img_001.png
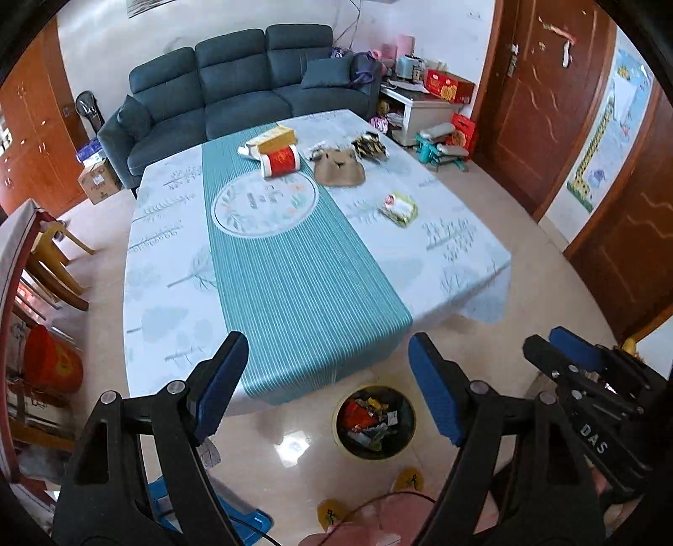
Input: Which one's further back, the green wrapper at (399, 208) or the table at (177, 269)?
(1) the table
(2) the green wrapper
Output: 2
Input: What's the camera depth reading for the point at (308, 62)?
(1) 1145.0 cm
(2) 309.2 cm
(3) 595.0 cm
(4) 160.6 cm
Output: 4
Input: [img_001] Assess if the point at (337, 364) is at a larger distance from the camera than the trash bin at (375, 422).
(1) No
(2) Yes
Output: 1
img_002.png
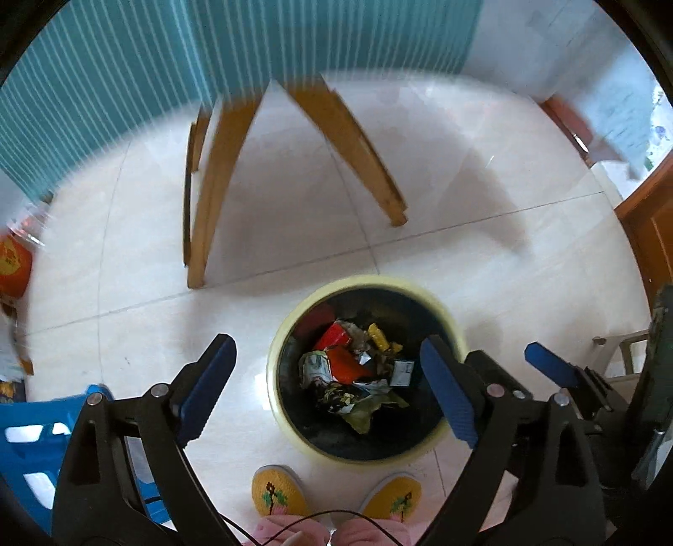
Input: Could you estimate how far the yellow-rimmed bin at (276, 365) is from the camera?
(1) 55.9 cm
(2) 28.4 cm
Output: 2
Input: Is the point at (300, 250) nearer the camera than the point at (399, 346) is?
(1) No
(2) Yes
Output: 1
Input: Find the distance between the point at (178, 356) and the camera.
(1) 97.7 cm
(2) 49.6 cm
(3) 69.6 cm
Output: 2
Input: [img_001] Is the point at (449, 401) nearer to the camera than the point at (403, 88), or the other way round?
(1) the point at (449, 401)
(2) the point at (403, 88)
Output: 1
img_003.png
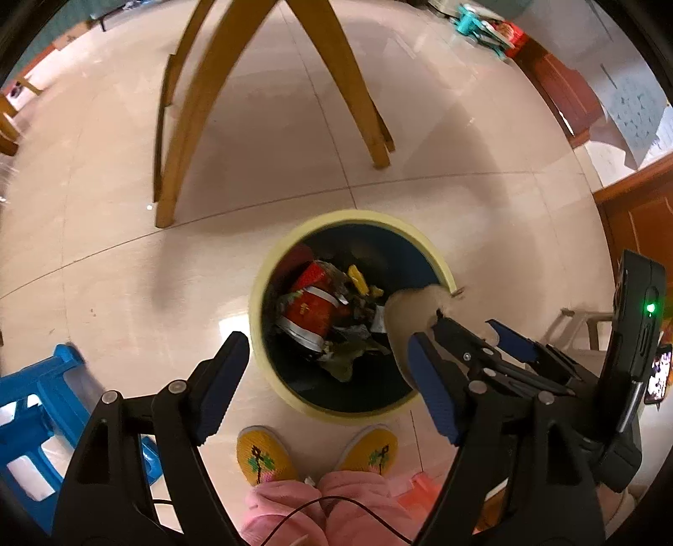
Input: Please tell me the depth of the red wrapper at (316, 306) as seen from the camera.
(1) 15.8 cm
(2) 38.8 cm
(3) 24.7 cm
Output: 2
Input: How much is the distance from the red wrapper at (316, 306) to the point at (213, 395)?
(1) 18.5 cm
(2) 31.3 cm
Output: 2
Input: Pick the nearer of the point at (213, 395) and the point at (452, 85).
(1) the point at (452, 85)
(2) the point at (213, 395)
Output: 2
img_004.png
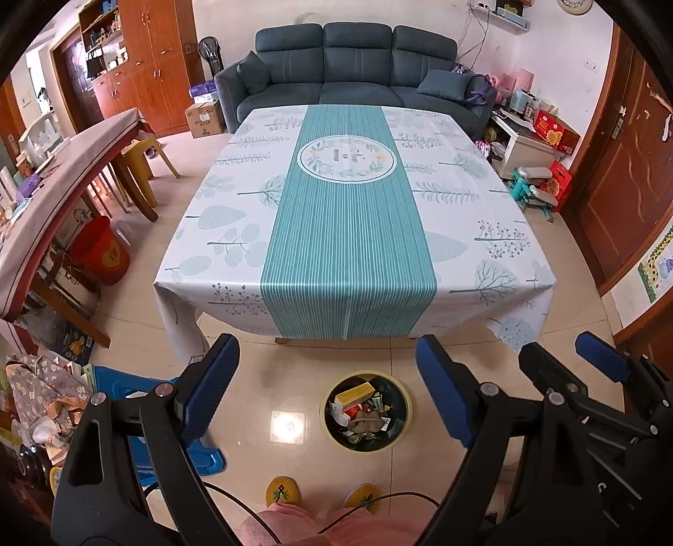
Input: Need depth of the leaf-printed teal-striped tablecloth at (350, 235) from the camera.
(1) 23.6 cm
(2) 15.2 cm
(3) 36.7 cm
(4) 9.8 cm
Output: 3
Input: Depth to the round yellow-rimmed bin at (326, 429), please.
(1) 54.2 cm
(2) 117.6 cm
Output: 1
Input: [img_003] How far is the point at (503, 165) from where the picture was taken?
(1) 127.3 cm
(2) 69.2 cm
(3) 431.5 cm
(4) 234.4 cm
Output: 2
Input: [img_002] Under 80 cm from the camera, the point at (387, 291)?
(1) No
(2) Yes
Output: 2
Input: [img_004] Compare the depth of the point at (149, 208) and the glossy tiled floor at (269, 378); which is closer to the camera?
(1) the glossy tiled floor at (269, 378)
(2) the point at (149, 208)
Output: 1
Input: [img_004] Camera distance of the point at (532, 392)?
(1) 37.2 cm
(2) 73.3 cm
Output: 2
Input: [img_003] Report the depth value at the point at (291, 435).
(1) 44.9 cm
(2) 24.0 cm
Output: 1
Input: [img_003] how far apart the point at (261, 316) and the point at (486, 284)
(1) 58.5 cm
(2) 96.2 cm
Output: 1
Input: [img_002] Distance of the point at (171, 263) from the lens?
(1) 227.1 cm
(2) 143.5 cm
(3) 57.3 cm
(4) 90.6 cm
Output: 3
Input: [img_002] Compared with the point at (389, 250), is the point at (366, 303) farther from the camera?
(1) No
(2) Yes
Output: 1
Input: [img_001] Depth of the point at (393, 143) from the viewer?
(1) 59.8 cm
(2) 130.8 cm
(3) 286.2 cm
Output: 1
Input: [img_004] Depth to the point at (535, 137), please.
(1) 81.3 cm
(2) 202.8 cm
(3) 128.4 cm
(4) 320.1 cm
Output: 3
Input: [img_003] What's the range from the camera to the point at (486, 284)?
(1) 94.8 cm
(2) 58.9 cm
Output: 2
